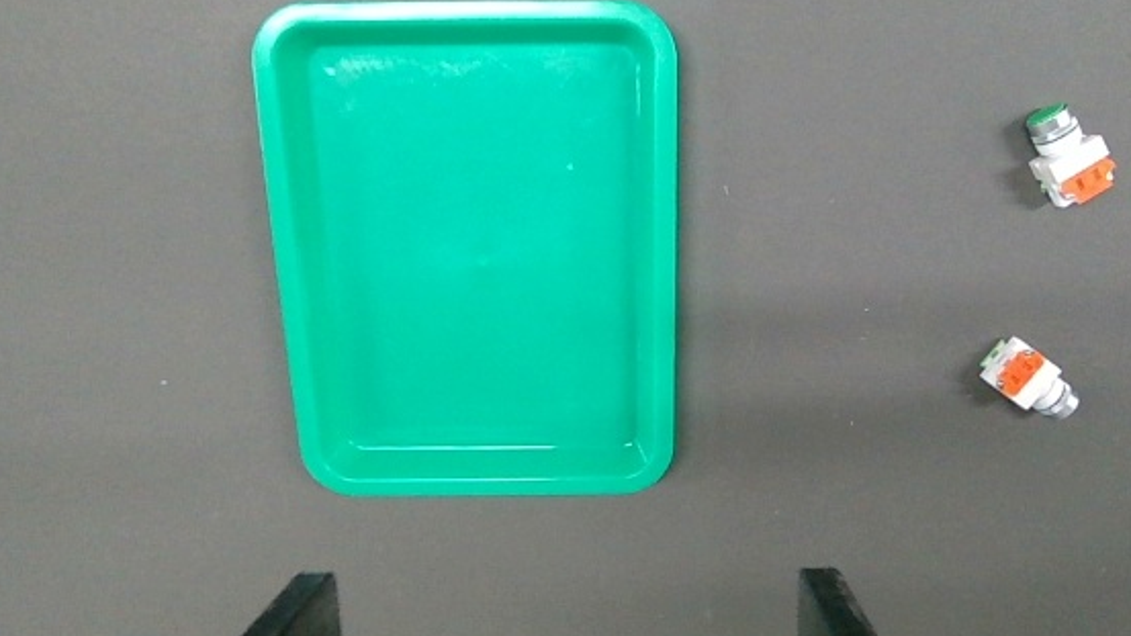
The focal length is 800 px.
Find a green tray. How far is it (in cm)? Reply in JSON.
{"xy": [473, 152], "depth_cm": 53.0}
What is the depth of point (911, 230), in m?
0.547
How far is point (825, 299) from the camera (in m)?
0.560
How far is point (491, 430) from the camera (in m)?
0.583
